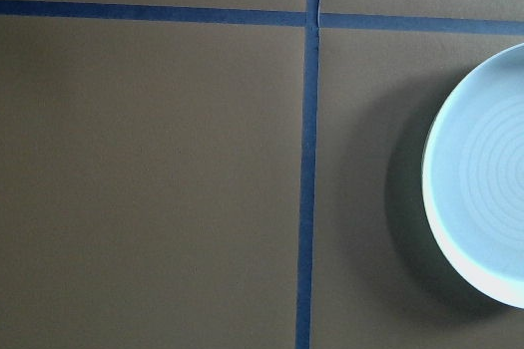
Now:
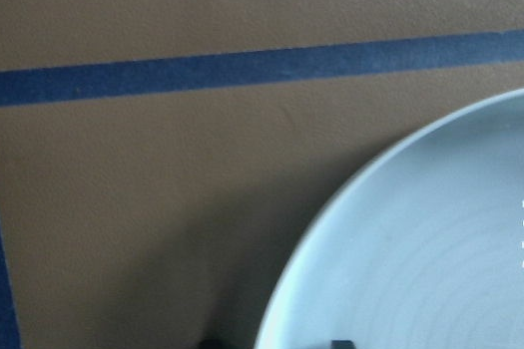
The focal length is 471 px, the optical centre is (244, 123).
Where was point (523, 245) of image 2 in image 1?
out of view
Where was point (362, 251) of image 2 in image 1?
[465, 116]
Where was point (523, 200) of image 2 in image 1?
out of view
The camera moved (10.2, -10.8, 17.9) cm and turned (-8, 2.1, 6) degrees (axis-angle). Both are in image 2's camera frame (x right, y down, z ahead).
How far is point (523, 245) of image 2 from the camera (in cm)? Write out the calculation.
In image 1: out of view, so can't triangulate
Estimated depth ≈ 15.9 cm
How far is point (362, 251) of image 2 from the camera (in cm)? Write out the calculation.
In image 1: (465, 116)
Lens distortion: small
Without the rotation = (465, 116) rotated by (8, -2.1, -6) degrees = (442, 28)
Disparity in y = 28 - 251 = -223 px
Pixels from centre = 28 - 123 = -95 px
Depth = (focal length × move down - pixels from centre × move ahead) / disparity = (471 × (-10.8) - (-95) × 17.9) / (-223) = (-5086.8 - (-1700.5)) / (-223) = -3386.3 / (-223) = 15.2 cm
